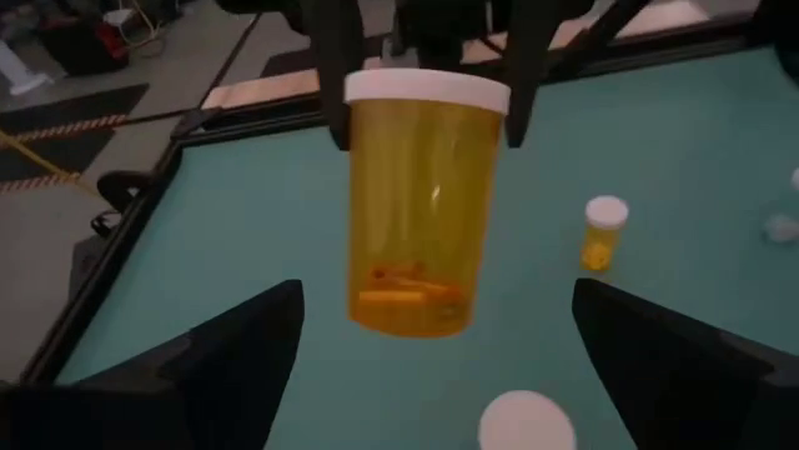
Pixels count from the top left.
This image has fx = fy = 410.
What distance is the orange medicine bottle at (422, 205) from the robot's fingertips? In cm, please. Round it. 3 centimeters
